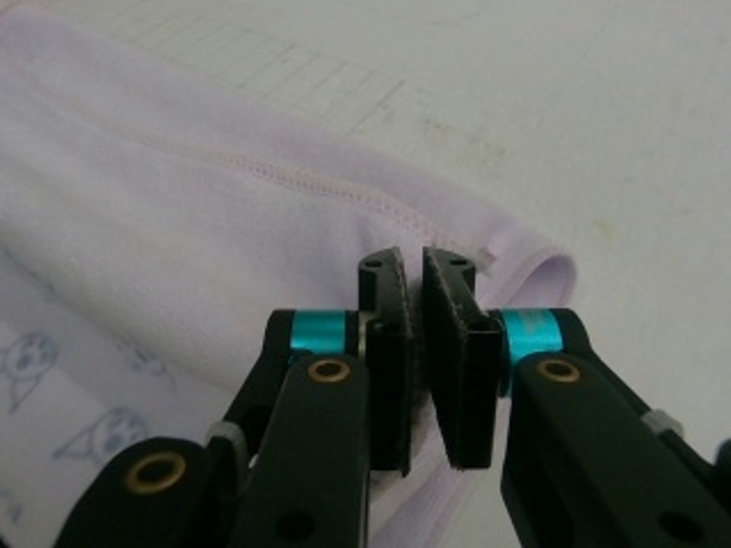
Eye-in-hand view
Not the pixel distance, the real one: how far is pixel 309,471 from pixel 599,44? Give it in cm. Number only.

31.0

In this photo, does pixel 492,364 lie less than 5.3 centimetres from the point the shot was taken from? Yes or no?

no

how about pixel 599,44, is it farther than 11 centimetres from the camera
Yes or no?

yes

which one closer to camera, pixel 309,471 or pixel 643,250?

pixel 309,471

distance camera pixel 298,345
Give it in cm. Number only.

8.3

